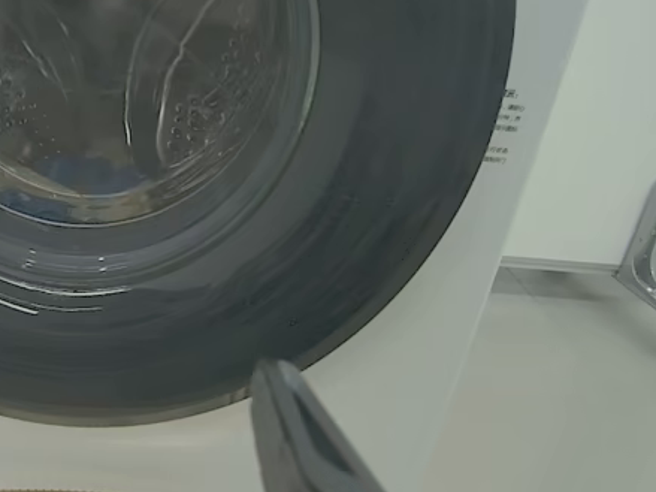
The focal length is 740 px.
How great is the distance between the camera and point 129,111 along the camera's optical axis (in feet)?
1.602

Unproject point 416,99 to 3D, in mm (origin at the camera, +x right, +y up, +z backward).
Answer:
(46, 80, -436)

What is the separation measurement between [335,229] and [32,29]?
0.769 ft

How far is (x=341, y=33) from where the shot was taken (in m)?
0.440

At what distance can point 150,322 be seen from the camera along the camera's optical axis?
0.477m

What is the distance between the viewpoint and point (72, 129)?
19.20 inches

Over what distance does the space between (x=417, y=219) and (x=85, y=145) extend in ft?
0.735

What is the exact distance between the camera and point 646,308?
1.415m

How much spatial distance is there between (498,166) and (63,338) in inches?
11.71

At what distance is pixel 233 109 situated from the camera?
1.580 feet

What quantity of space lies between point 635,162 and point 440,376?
0.853 metres

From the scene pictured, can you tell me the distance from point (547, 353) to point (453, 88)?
0.838 m

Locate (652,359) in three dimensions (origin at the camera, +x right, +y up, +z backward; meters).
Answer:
(0.462, -0.171, -1.245)

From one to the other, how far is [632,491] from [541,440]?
4.13 inches

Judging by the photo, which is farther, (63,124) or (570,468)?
(570,468)

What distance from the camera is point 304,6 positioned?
44.3cm

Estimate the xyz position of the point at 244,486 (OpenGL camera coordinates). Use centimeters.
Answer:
(-6.5, -19.5, -59.0)

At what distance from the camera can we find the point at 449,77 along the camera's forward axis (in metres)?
0.430

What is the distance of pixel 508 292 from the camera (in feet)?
4.479

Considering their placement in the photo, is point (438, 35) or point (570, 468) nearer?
point (438, 35)
